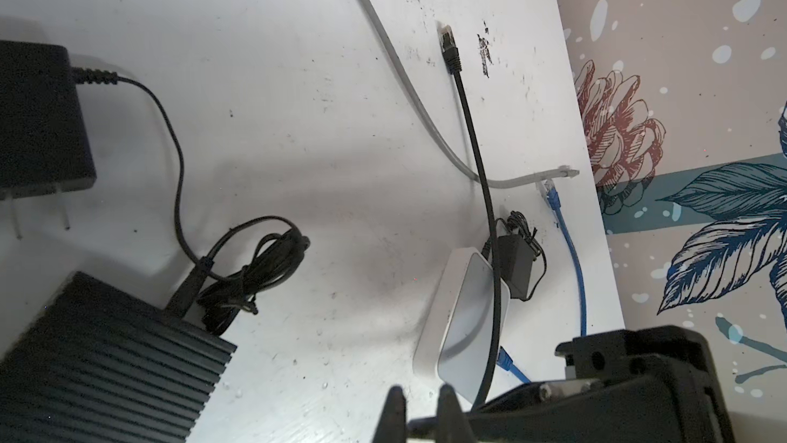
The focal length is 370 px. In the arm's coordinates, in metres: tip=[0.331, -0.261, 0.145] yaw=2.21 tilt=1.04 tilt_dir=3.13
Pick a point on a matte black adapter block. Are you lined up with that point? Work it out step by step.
Matte black adapter block: pixel (1, 85)
Where the gripper would land if lowered straight down: (224, 361)
Gap right in the image ≈ -0.095 m
Gap up in the image ≈ 0.092 m
Image right, in the arm's axes = (cos(yaw), sin(yaw)) = (cos(2.21), sin(2.21)) = (-0.597, 0.803)
Image up, in the arm's axes = (-sin(yaw), cos(yaw)) = (-0.803, -0.597)
Move = gap right · image right + gap up · image up = -0.095 · (-0.597, 0.803) + 0.092 · (-0.803, -0.597) = (-0.017, -0.131) m
Goal = tip + move = (0.331, -0.261) + (-0.017, -0.131) = (0.314, -0.392) m
Length of the move = √((-0.017)² + (-0.131)²) = 0.132 m
Lined up (within 0.02 m)? 0.132 ≥ 0.02, so no
